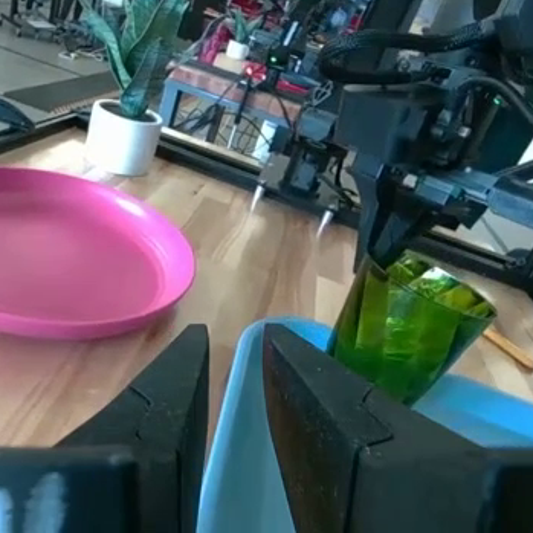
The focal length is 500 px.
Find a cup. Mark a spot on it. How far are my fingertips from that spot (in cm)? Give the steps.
Where the fingertips would meet: at (241, 349), depth ≈ 11.0 cm
Cup: at (414, 318), depth ≈ 30.8 cm
Forward = object depth - fingertip depth = 30.8 - 11.0 = 19.8 cm
Right of the fingertips ≈ 12.6 cm
Down from the fingertips ≈ 1.6 cm
Total distance = √(forward² + right² + down²) = √(19.8² + 12.6² + 1.6²) = 23.5 cm
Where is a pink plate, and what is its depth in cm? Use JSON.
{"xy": [34, 251], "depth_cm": 43.4}
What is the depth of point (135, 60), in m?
0.607
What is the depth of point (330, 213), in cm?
73.2
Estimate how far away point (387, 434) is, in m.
0.061
